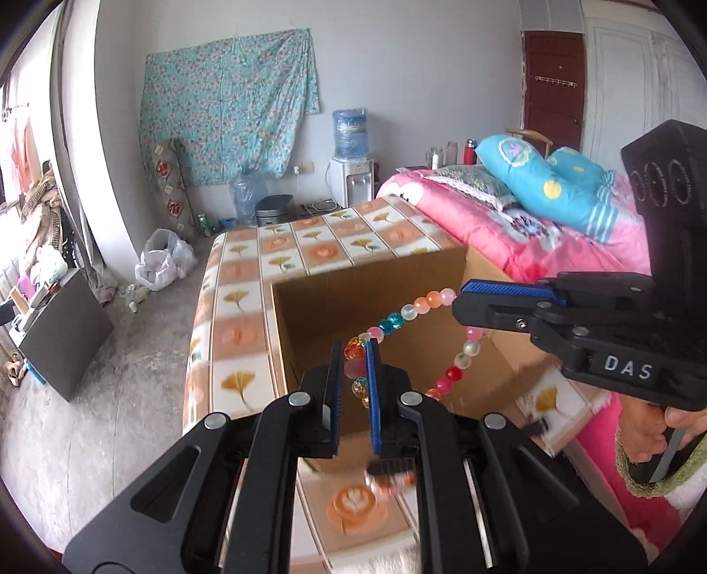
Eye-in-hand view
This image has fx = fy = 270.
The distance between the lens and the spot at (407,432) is 7.0 centimeters.
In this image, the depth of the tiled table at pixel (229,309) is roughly 45.9 centimeters.
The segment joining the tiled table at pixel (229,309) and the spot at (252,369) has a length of 14.9 centimeters.
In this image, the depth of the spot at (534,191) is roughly 64.5 centimeters.
